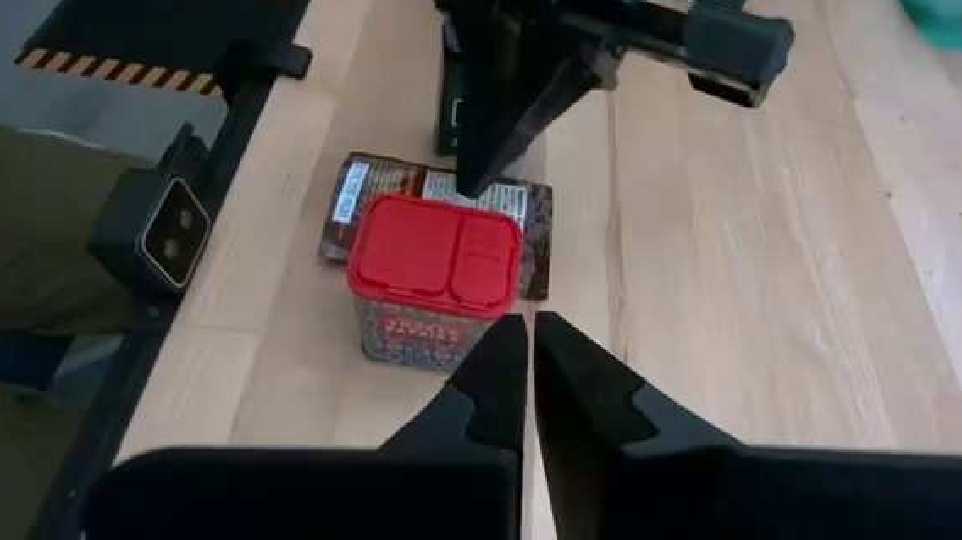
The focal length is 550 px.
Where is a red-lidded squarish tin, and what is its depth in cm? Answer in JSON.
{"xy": [434, 254], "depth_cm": 21.4}
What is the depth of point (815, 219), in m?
0.348
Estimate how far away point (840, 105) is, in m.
0.409
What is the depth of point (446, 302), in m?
0.206
